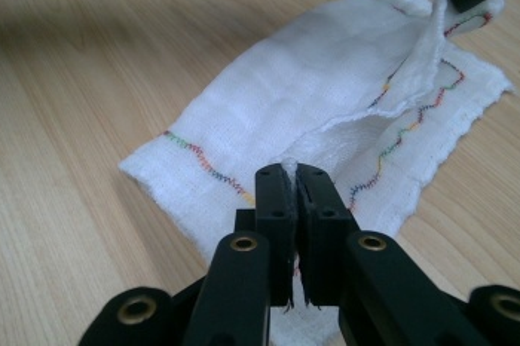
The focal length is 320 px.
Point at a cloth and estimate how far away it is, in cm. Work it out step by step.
Pixel: (354, 97)
Opposite edges: (270, 37), (416, 198)
Apparent size = √((416 − 270)² + (198 − 37)²) = 217 px
True size ≈ 14.9 cm
Depth = focal length × true size / apparent size = 320 × 14.9 / 217 = 22.0 cm
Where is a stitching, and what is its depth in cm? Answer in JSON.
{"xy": [361, 186], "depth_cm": 18.8}
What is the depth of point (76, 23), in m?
0.233
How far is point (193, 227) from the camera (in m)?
0.162
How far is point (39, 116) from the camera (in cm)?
18.9
